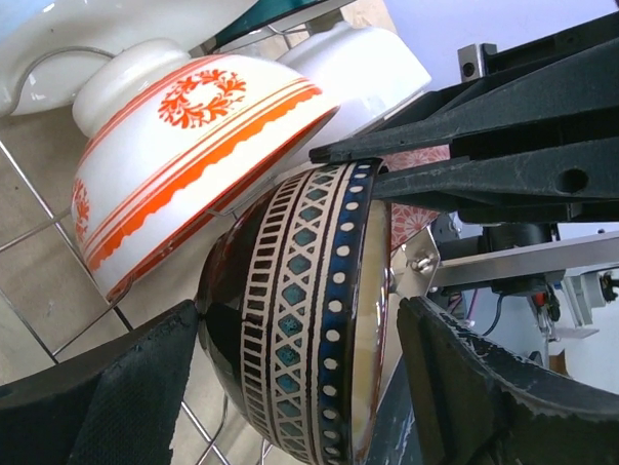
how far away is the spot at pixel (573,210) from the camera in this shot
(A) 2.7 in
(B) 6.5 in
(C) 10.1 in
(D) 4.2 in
B
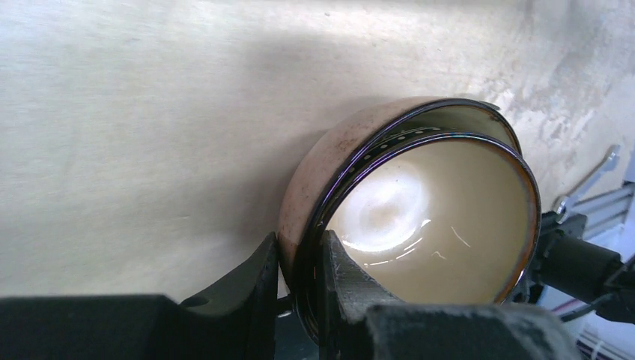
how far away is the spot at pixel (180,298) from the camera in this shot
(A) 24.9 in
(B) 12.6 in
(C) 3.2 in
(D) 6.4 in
D
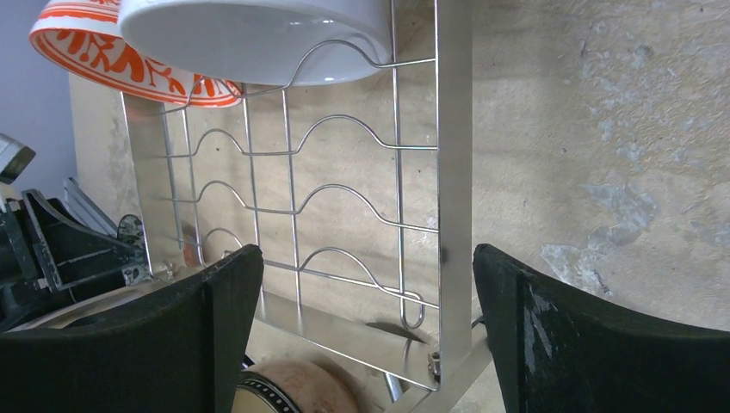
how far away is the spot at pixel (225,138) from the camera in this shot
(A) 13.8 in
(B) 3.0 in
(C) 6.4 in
A
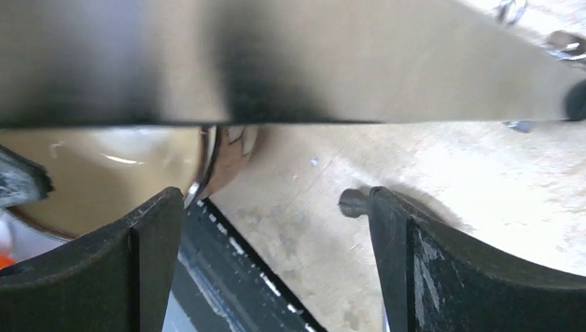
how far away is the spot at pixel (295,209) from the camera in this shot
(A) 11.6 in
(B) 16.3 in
A
